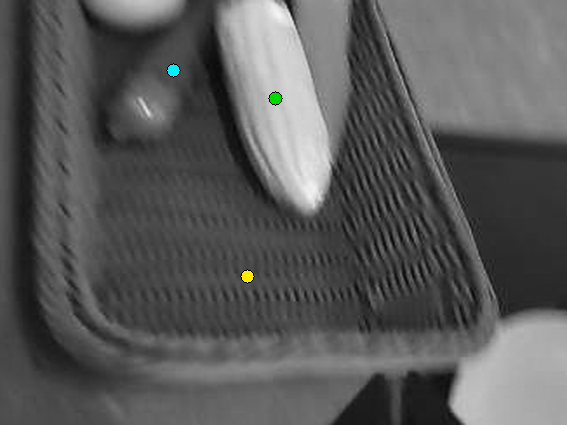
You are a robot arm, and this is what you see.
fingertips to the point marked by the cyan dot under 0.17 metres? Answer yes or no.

No

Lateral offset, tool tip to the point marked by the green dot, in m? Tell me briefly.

Around 0.063 metres to the left.

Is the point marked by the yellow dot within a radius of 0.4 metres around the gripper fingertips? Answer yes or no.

Yes

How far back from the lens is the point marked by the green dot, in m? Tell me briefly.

0.399 metres from the camera.

